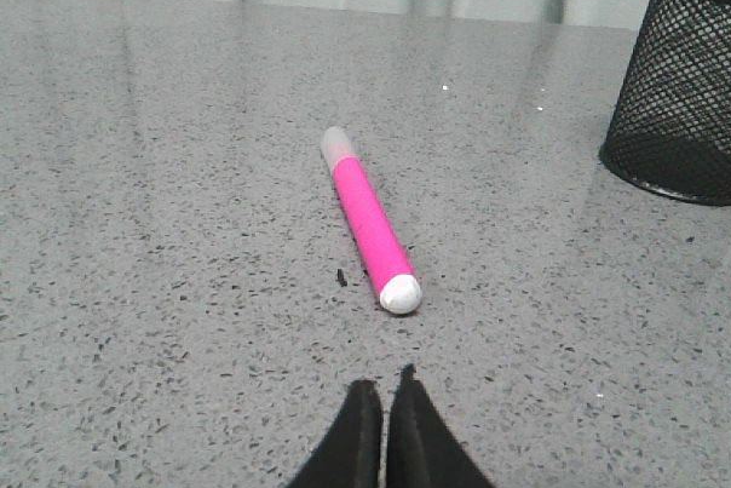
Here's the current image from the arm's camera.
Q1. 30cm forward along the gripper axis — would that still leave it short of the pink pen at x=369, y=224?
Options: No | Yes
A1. No

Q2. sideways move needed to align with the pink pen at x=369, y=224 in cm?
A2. 0.5cm left

